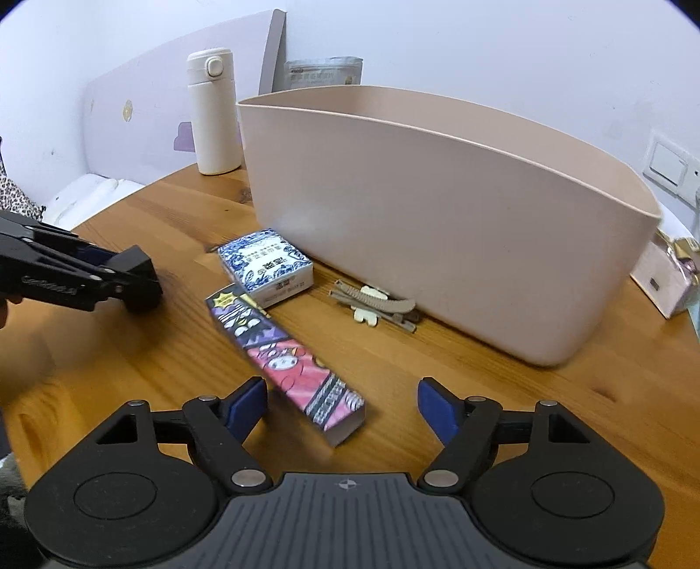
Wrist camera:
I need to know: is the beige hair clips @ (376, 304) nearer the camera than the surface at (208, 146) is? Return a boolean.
true
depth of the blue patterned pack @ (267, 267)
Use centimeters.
20.8cm
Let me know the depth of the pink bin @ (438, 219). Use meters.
0.150m
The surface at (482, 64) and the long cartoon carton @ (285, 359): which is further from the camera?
the surface at (482, 64)
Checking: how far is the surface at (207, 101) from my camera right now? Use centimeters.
32.4cm
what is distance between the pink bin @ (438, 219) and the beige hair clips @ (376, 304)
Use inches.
2.8in
